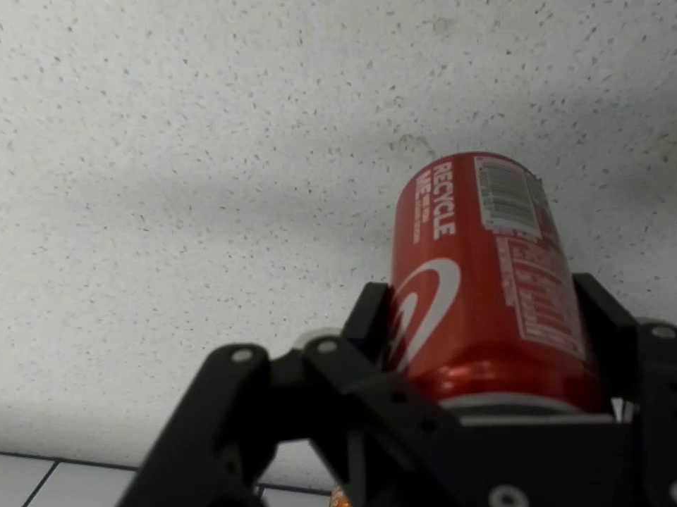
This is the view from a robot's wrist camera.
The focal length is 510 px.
Query: Can you tell me whether point 141,436 or point 279,382 is closer to the camera?
Result: Point 279,382
Query: Say which is nearer to the lens: point 253,337 or point 305,115.
Result: Point 305,115
Query: Please estimate how far point 94,244 lies from point 559,389. A rough figure will do.
Result: Approx. 0.33 meters
Query: Compare point 559,389 with point 94,244: which one is closer to the camera?
Result: Point 559,389
Query: Estimate the distance from the camera to point 83,290. A rough figure will do.
Result: Approx. 0.39 meters
Query: How far apart, point to point, are point 83,290 and point 279,382? A rough figure will do.
Result: Approx. 0.32 meters
